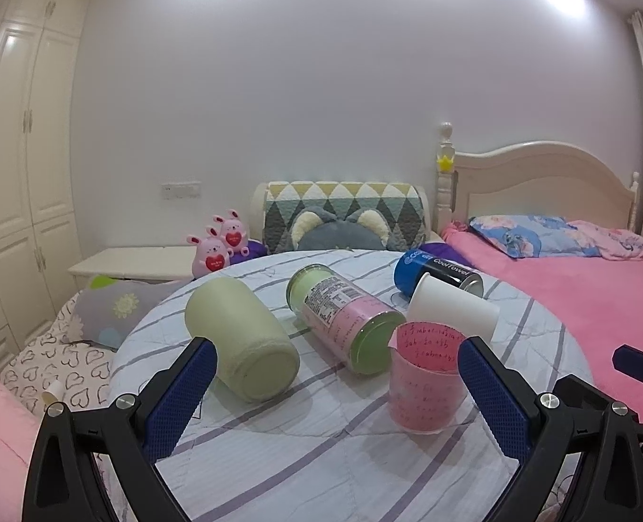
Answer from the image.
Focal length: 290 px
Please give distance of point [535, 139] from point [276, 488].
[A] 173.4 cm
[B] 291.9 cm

A

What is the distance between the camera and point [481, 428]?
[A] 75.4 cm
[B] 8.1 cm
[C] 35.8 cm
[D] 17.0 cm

D

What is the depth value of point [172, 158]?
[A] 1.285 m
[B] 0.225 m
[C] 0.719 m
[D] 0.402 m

A

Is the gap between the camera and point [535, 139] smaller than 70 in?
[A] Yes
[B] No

A

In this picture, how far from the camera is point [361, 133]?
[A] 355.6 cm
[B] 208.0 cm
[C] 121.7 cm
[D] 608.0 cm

C

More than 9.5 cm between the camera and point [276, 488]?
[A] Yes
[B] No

A

